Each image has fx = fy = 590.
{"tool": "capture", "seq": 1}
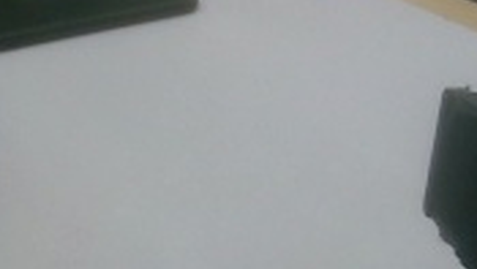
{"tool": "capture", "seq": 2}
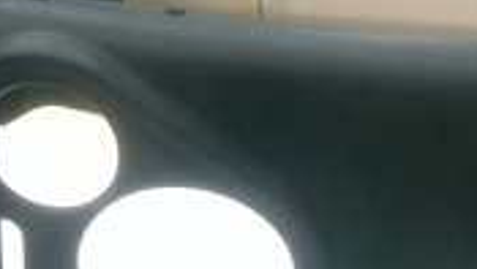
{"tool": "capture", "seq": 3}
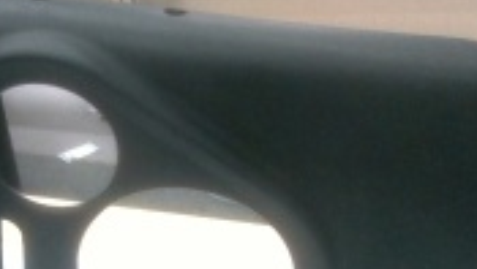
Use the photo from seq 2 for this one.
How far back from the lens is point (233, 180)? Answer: 79 mm.
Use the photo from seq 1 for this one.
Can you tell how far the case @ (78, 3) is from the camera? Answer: 408 mm.
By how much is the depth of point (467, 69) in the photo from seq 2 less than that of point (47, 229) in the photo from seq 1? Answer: 179 mm.
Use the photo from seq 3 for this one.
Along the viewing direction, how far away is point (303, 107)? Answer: 75 mm.
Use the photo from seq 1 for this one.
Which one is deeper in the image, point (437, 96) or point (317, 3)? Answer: Point (317, 3).
